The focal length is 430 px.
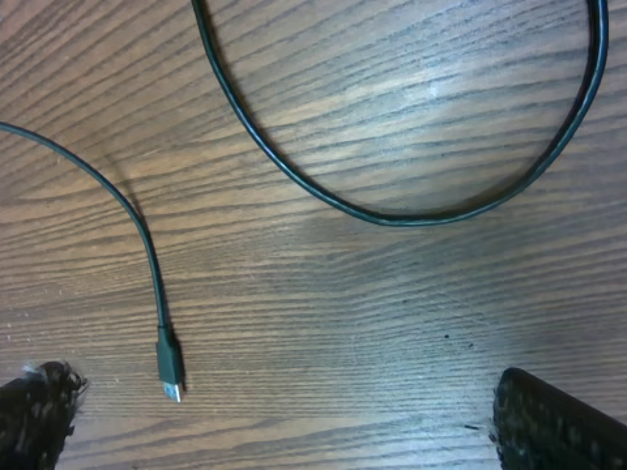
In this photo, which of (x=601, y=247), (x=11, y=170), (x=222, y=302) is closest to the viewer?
(x=601, y=247)

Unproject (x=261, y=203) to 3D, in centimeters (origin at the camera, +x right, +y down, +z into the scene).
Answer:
(-2.6, -1.6, 21.5)

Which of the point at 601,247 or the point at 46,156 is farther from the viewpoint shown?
the point at 46,156

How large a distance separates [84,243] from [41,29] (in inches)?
4.94

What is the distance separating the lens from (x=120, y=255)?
25.0cm

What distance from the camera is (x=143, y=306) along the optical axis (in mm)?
254

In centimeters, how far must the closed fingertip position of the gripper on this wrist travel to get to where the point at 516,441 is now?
4.8

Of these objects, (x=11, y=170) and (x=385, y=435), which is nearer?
(x=385, y=435)

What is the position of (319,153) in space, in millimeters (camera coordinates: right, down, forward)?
(2, -38, 200)

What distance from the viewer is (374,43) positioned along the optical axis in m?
0.182

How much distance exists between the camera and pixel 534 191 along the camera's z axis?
17.8 centimetres

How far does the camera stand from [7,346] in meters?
0.302

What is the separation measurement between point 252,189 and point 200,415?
149 mm

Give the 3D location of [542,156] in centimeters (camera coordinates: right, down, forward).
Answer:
(9.2, -3.2, 17.4)

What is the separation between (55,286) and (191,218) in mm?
122

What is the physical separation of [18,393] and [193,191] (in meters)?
0.161

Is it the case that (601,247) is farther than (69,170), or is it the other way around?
(69,170)

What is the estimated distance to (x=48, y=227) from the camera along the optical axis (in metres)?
0.262

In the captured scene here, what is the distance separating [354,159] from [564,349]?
124 mm

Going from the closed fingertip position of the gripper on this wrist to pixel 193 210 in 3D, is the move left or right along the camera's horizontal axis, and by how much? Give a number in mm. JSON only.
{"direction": "left", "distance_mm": 60}

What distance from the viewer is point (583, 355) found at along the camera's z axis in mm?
188

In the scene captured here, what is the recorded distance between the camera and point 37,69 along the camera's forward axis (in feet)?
0.776

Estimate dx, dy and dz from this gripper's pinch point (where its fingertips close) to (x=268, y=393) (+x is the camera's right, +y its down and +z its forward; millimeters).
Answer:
(-21, 57, 147)

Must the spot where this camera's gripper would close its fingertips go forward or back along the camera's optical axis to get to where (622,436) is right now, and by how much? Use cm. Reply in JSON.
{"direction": "back", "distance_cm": 2.9}

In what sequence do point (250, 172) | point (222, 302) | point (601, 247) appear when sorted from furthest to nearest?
point (222, 302), point (250, 172), point (601, 247)

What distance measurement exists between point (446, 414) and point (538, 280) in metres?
0.081

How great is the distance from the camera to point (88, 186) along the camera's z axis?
0.803 ft
